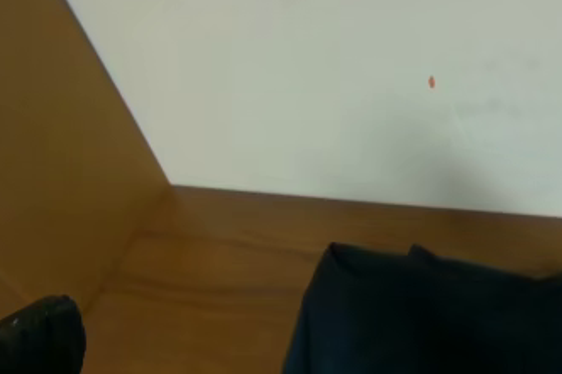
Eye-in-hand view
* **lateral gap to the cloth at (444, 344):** Right 8 centimetres
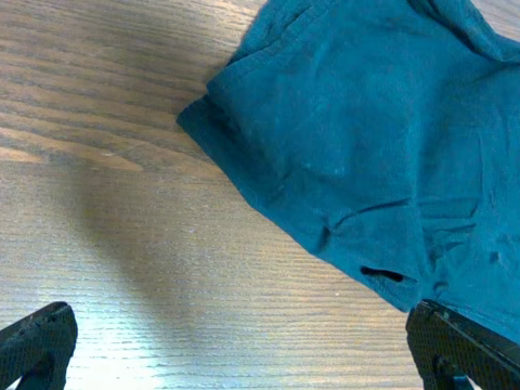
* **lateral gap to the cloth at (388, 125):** Right 12 centimetres
